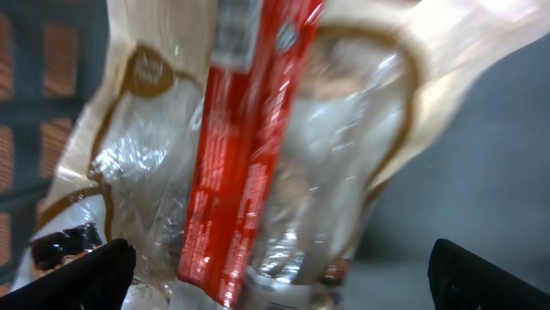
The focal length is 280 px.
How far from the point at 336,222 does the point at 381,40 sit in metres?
0.067

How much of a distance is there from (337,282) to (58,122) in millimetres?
134

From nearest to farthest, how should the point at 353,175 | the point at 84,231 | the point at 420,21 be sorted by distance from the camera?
the point at 420,21 → the point at 353,175 → the point at 84,231

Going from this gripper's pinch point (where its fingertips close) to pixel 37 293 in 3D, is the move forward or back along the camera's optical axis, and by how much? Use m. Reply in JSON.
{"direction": "back", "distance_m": 0.036}

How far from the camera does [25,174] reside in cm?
10.9

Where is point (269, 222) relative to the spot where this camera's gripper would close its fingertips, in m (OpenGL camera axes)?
(-0.001, 0.009, -0.008)

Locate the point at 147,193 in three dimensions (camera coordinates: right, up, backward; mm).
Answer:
(-56, -16, -121)

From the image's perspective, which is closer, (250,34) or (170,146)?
(250,34)

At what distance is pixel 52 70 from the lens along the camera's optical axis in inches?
4.08

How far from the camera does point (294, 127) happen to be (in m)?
0.094

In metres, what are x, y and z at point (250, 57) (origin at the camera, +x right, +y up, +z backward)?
(-0.008, 0.030, -0.086)

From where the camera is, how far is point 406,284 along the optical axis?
13.6 cm

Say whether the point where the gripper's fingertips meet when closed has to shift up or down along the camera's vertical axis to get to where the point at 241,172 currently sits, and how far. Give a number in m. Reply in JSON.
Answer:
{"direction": "up", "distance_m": 0.028}

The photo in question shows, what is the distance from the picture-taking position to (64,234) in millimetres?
125

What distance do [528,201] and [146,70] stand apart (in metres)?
0.167

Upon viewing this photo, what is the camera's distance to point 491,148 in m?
0.112

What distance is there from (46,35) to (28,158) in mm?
47

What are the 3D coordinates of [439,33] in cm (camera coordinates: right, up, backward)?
(5.1, 3.8, -8.7)

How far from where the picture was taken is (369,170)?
109mm

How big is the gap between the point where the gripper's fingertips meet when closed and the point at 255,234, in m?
0.009

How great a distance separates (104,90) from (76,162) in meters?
0.034

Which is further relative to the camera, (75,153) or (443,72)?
(75,153)

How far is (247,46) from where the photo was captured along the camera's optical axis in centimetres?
8.6

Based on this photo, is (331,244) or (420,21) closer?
(420,21)

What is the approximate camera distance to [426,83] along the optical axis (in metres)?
0.095

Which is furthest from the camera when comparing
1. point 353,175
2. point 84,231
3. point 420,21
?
point 84,231

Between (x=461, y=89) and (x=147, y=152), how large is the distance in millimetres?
126
